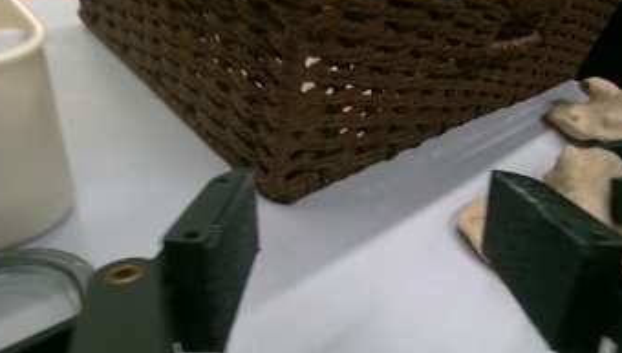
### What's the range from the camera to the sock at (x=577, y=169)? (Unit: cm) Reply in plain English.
Approximately 18.2 centimetres.

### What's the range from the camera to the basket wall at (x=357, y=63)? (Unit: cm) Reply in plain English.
Approximately 17.4 centimetres.

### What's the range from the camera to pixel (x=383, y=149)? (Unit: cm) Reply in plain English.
Approximately 23.0 centimetres.

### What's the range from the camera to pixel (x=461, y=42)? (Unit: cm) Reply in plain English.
Approximately 21.6 centimetres.

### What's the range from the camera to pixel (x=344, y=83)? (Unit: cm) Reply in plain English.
Approximately 17.7 centimetres.

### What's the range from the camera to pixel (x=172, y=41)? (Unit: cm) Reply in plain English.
Approximately 22.5 centimetres.

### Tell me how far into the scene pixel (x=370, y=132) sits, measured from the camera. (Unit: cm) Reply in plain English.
It's roughly 21.4 centimetres from the lens.

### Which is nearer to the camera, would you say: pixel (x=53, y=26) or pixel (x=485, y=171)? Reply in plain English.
The nearer one is pixel (x=485, y=171).

